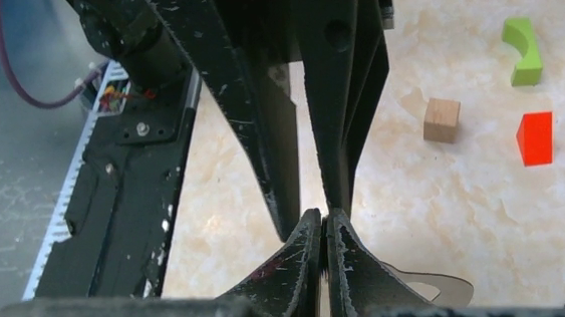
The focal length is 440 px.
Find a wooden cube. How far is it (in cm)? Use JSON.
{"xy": [442, 119], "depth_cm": 40.4}
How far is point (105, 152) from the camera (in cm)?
47.1
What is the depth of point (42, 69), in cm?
56.6
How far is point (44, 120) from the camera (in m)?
0.512
